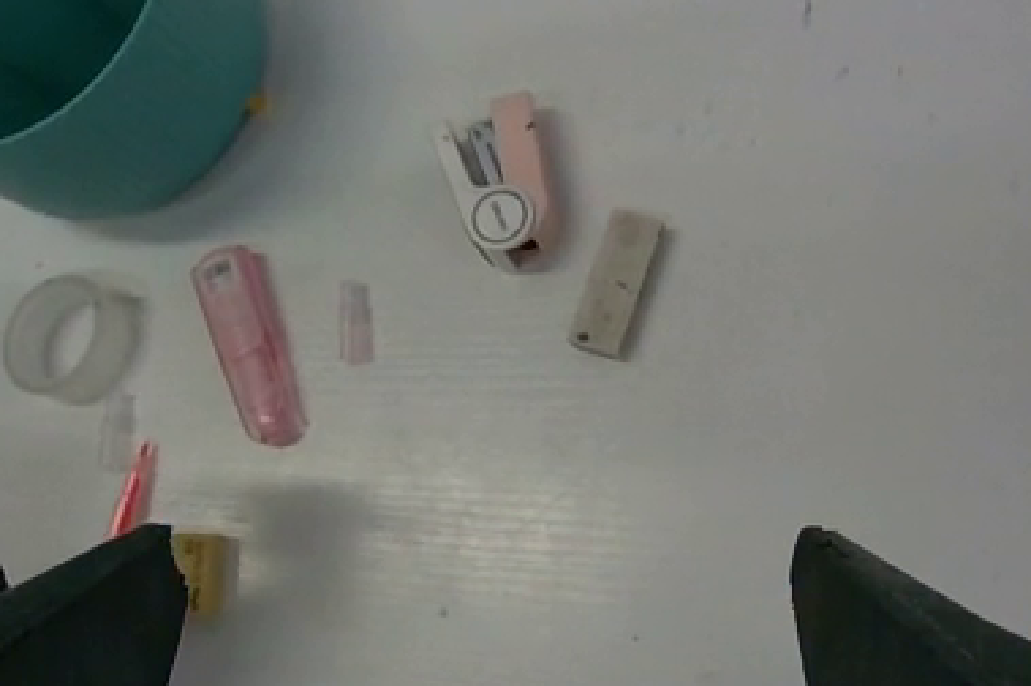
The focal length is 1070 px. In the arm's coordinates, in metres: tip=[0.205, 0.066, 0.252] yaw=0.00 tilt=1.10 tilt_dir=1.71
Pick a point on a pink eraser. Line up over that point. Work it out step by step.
Pink eraser: at (251, 344)
Spot straight below the gripper: (693, 609)
Gap right in the image ≈ -0.169 m
Gap up in the image ≈ 0.104 m
Image right, in the arm's axes = (cos(yaw), sin(yaw)) = (cos(0.00), sin(0.00)) = (1.000, 0.000)
Image up, in the arm's axes = (-sin(yaw), cos(yaw)) = (0.000, 1.000)
Move = gap right · image right + gap up · image up = -0.169 · (1.000, 0.000) + 0.104 · (0.000, 1.000) = (-0.169, 0.104) m
Target = tip + move = (0.205, 0.066) + (-0.169, 0.104) = (0.036, 0.170) m
Distance to move = √((-0.169)² + 0.104²) = 0.198 m
Lined up before moving (within 0.02 m)? 0.198 ≥ 0.02, so no
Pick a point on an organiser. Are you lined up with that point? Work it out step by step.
Organiser: at (42, 1)
Spot straight below the gripper: (693, 609)
Gap right in the image ≈ -0.212 m
Gap up in the image ≈ 0.212 m
Image right, in the arm's axes = (cos(yaw), sin(yaw)) = (cos(0.00), sin(0.00)) = (1.000, 0.000)
Image up, in the arm's axes = (-sin(yaw), cos(yaw)) = (0.000, 1.000)
Move = gap right · image right + gap up · image up = -0.212 · (1.000, 0.000) + 0.212 · (0.000, 1.000) = (-0.212, 0.212) m
Target = tip + move = (0.205, 0.066) + (-0.212, 0.212) = (-0.007, 0.278) m
Distance to move = √((-0.212)² + 0.212²) = 0.300 m
Lined up (within 0.02 m)? 0.300 ≥ 0.02, so no
